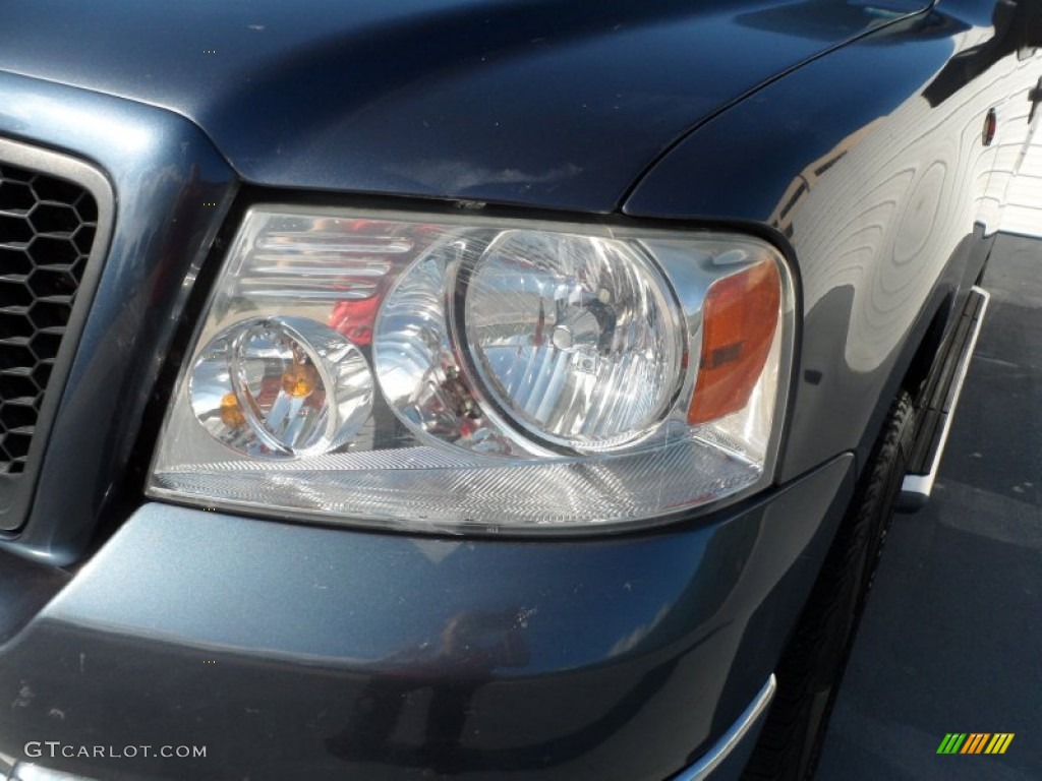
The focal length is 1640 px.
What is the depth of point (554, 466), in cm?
124.3
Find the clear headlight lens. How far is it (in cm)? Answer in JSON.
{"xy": [477, 375], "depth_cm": 124.5}
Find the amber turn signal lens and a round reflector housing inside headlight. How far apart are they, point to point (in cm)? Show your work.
Amber turn signal lens: at (736, 340), depth: about 124.1 cm
Round reflector housing inside headlight: at (573, 337), depth: about 125.1 cm
Offset in the image plane: about 12.2 cm
Depth offset = 125.1 - 124.1 = 1.0 cm
Distance = sqrt(offset in the image plane^2 + depth offset^2) = sqrt(12.2^2 + 1.0^2) = 12.2 cm
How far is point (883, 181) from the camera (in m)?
1.443
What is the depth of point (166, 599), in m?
1.177
